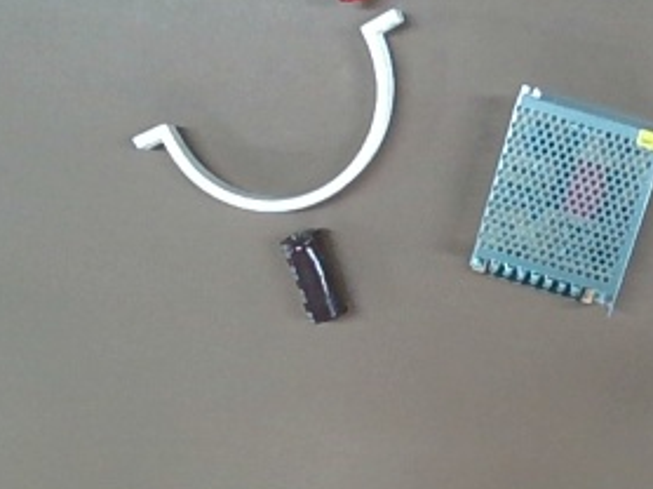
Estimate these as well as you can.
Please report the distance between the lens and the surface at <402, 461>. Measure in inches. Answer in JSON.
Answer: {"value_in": 26.3}
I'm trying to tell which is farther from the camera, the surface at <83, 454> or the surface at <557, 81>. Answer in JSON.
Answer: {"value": "surface at <83, 454>"}
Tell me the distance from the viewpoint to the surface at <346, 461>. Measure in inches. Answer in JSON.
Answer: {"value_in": 26.6}
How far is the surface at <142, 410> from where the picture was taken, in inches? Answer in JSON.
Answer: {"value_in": 27.6}
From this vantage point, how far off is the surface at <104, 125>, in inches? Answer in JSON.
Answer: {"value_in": 26.3}
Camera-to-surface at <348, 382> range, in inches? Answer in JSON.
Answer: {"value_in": 26.2}
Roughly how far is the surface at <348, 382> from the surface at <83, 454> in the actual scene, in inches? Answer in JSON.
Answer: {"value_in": 8.3}
